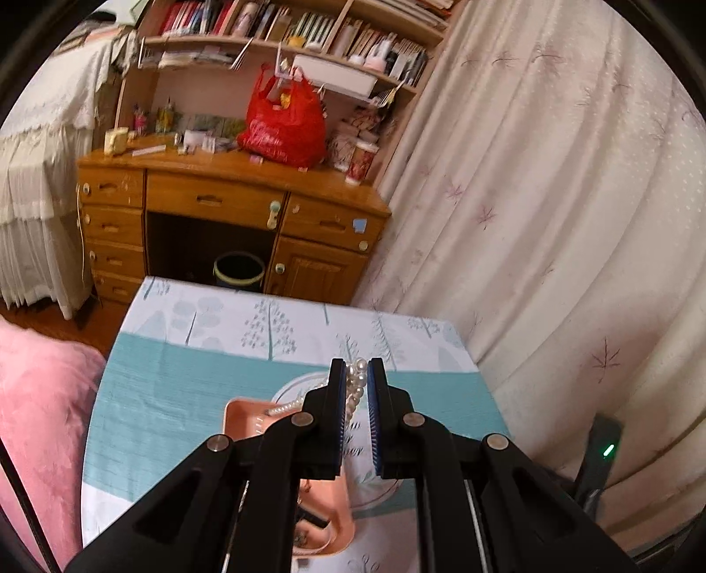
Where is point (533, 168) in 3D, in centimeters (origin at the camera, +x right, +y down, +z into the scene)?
(38.1, -27.5, 42.5)

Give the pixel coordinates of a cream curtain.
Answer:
(551,220)

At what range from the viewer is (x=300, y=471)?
0.06 m

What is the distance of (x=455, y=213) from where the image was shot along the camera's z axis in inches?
23.27

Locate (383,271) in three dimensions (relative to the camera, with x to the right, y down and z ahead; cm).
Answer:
(10.6, -9.2, 90.3)

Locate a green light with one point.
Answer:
(609, 449)

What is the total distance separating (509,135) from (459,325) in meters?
0.47

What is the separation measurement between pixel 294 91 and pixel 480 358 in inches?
37.78

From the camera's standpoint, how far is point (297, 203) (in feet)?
2.63

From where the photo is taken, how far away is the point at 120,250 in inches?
29.29

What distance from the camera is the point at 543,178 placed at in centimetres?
40.6

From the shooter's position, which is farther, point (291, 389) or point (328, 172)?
point (328, 172)

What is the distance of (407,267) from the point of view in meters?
0.78

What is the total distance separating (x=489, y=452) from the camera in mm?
57

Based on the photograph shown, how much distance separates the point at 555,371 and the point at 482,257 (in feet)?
1.02

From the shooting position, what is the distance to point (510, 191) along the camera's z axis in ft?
1.60

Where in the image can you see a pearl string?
[353,392]

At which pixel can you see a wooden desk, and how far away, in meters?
(220, 194), 0.727 meters

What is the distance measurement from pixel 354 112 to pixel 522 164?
87.1 centimetres

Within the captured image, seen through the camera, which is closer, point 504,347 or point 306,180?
point 504,347

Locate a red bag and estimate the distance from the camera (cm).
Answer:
(282, 128), 74.3 cm

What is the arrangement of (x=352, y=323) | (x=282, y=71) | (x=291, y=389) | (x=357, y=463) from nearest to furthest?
(x=357, y=463) → (x=291, y=389) → (x=352, y=323) → (x=282, y=71)

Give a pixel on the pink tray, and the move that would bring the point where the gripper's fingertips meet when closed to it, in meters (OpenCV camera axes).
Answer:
(240, 417), offset (-0.132, 0.106, 0.153)
